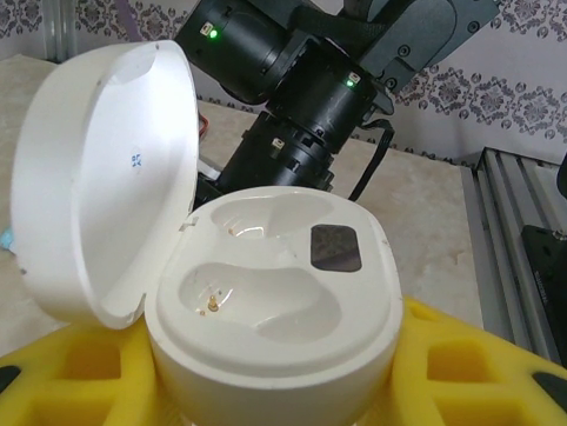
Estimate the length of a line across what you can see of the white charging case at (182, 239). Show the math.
Physical span ≈ 5.9 cm
Edge pixels: (31, 107), (368, 402)
Apparent span = √((368 - 31)² + (402 - 107)²) = 448 px
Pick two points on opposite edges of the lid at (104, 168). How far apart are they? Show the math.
Physical span ≈ 3.9 cm
Edge pixels: (96, 322), (111, 45)
Apparent span = √((111 - 96)² + (322 - 45)²) = 277 px
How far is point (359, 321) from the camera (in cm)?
6.3
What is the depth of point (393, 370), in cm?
6.3
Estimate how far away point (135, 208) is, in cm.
8.6
